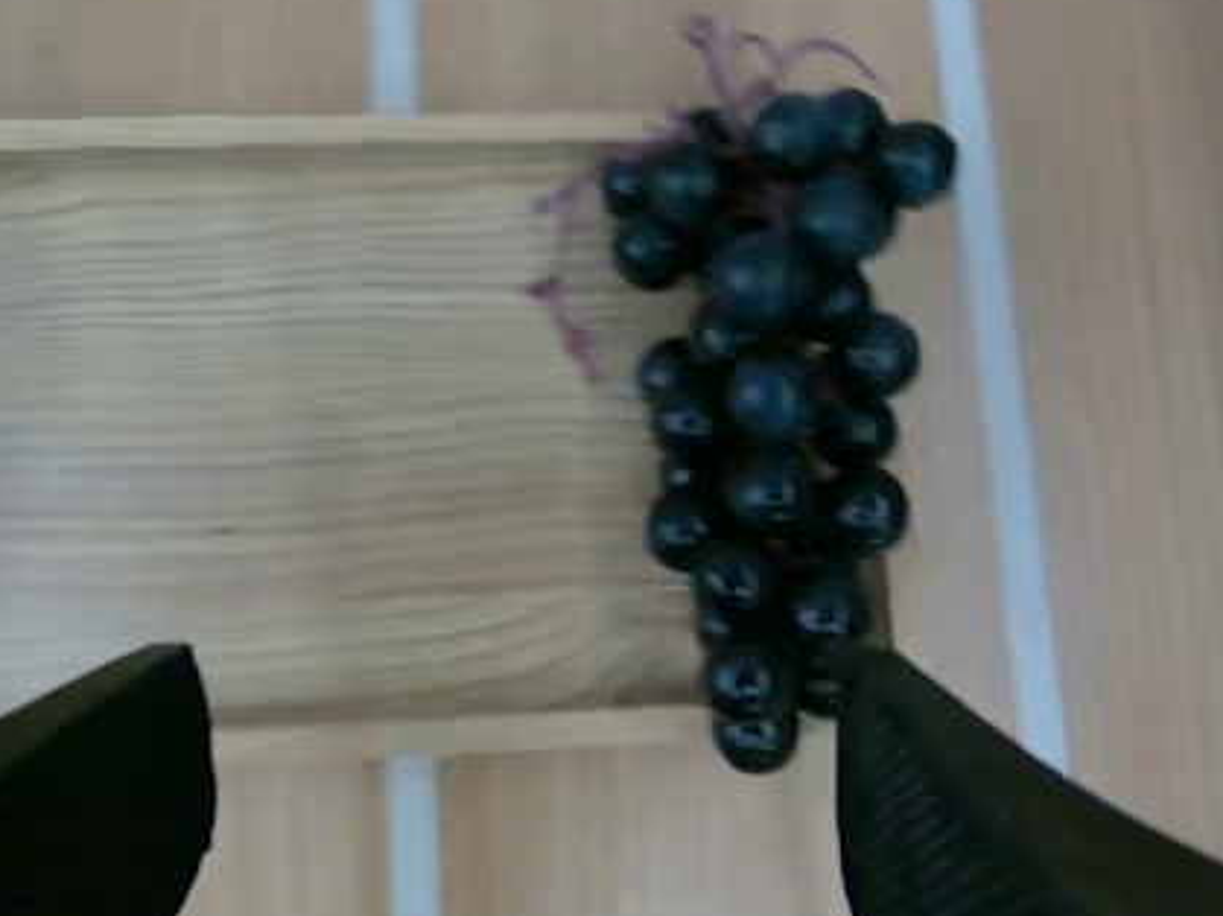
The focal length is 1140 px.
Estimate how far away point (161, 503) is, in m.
0.28
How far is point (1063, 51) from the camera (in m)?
0.33
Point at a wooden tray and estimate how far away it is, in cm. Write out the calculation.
Location: (217, 383)
Edge pixels: (238, 121), (259, 760)
Apparent span = √((259 - 238)² + (760 - 121)²) = 639 px
Actual span ≈ 15.7 cm
Depth = focal length × actual span / apparent span = 1140 × 15.7 / 639 = 28.0 cm
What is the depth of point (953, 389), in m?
0.31
